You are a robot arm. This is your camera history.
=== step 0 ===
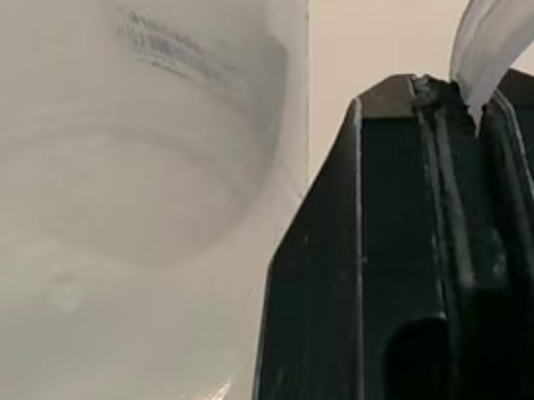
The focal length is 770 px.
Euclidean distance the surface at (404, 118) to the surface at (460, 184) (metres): 0.009
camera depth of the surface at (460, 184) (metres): 0.064
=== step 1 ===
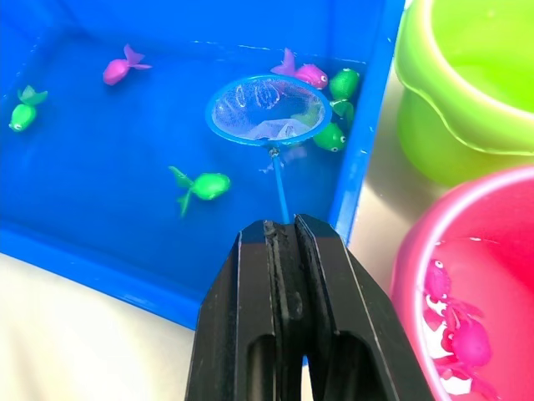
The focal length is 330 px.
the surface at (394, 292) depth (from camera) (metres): 0.118
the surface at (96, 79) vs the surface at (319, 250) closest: surface at (319, 250)
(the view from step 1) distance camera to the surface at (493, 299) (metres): 0.176
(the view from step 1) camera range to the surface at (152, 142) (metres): 0.235
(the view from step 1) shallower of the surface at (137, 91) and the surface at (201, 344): surface at (201, 344)
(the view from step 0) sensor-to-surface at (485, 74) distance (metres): 0.070
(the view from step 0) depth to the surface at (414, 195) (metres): 0.062
